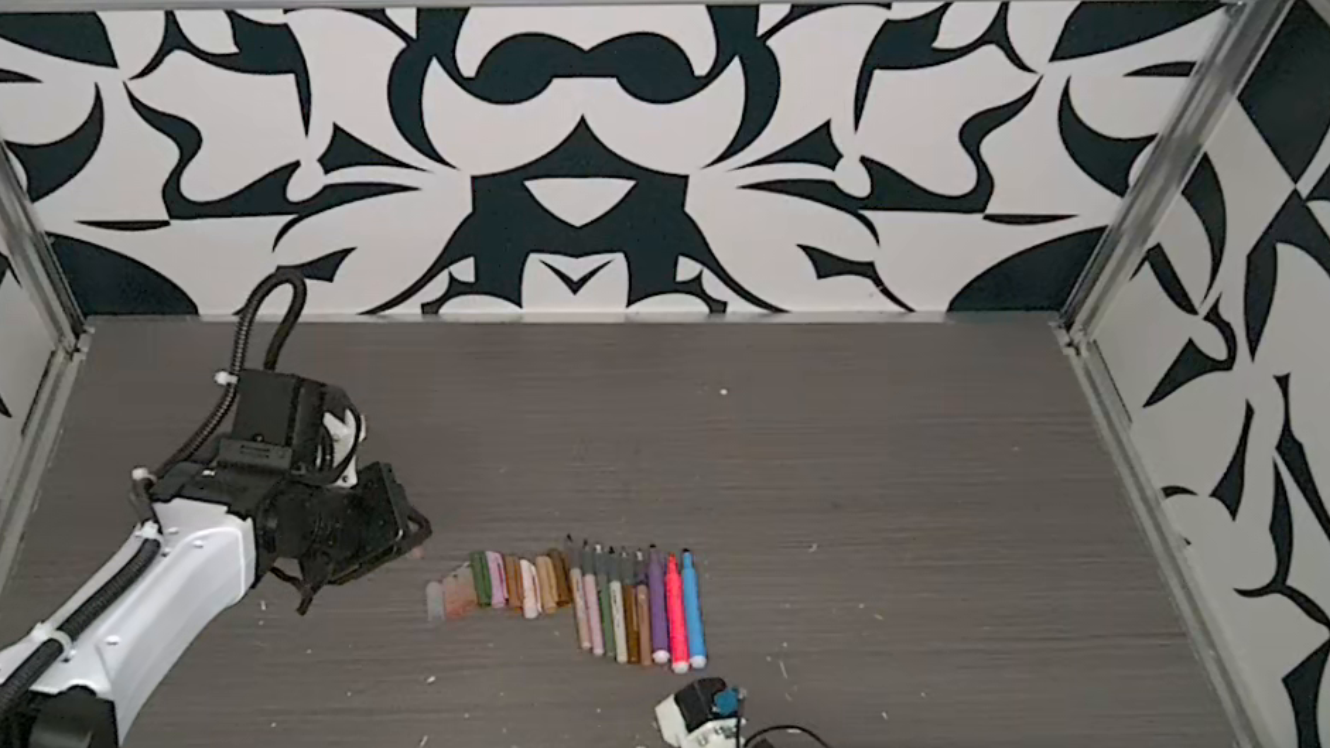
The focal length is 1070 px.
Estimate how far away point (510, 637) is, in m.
0.980
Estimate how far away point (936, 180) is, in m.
1.148
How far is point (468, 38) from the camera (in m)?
1.018
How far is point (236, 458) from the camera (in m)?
0.715
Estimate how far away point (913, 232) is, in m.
1.188
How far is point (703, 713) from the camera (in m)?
0.720
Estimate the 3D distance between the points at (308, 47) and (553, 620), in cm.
59.0
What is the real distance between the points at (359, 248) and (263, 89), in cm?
21.4
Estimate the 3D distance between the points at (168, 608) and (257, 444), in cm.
17.2
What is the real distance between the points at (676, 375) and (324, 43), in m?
0.517
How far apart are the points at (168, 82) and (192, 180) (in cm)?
11.8
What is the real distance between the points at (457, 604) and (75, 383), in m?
0.549
